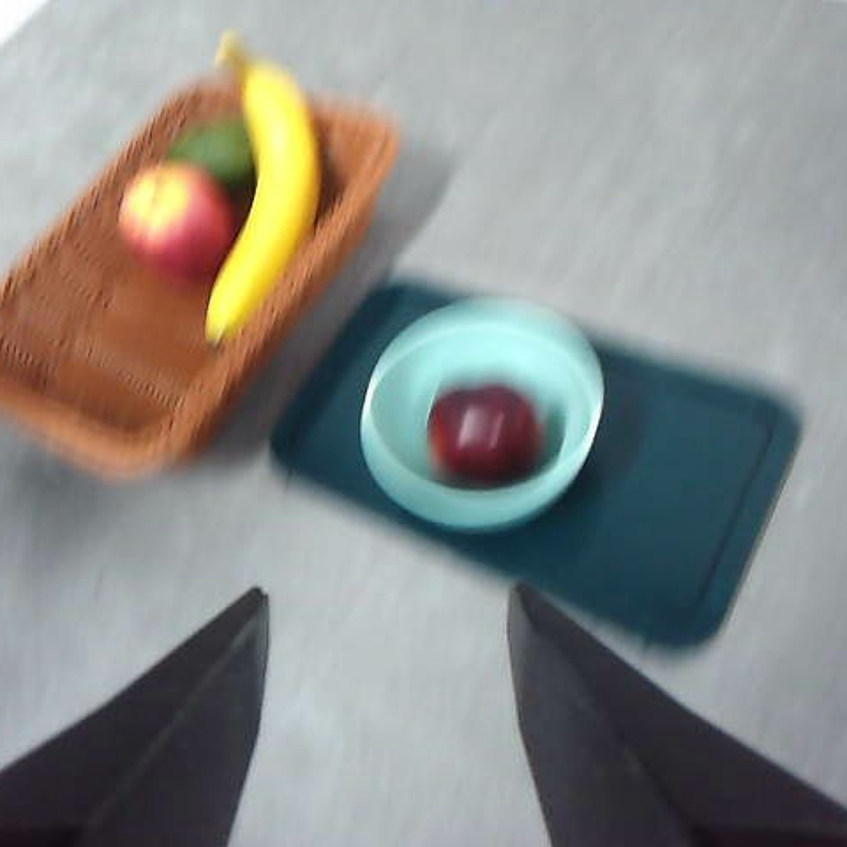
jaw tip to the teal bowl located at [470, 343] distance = 32.9 cm
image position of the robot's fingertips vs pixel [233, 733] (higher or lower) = higher
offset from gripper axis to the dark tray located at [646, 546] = 13.3 cm right, 13.4 cm down
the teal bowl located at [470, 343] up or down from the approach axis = down
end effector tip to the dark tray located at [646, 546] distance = 31.4 cm
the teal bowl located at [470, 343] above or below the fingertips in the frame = above
